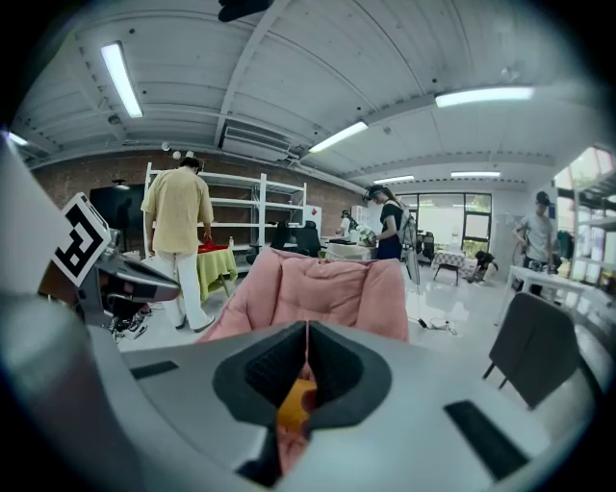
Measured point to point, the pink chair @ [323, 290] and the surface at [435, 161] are 402 cm apart.
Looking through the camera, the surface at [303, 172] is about 344 cm away.
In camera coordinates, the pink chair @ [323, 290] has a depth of 55 cm.
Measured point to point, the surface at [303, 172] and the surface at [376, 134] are 191 cm apart.
